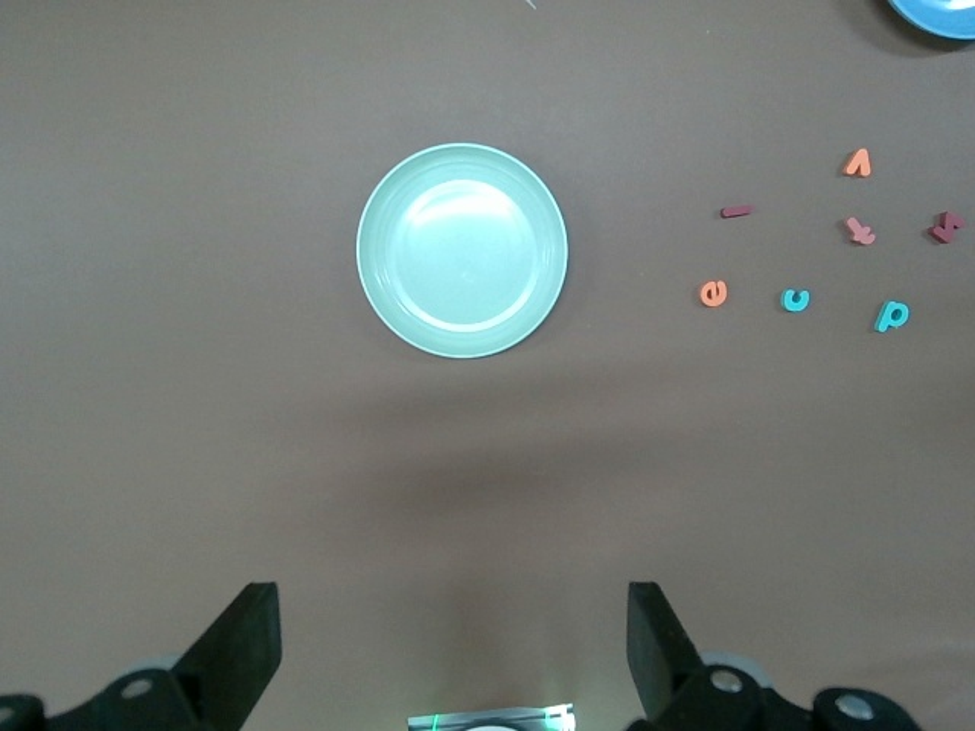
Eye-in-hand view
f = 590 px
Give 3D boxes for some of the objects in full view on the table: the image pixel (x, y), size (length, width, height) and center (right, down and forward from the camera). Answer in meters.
blue plate: [462, 248], [0.193, 0.192, 0.021], [-0.024, -0.107, 0.568] m

